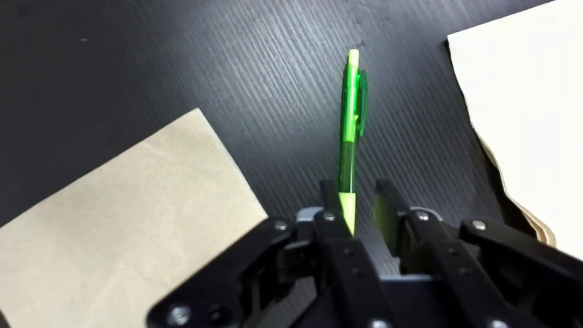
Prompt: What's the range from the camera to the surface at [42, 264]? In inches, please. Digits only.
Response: 7.9

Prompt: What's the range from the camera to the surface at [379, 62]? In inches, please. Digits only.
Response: 8.3

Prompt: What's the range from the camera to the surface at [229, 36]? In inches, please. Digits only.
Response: 8.1

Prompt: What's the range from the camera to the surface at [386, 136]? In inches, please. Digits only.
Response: 8.3

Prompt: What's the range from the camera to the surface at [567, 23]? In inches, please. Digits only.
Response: 8.4

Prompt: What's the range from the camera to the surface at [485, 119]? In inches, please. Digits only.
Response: 8.3

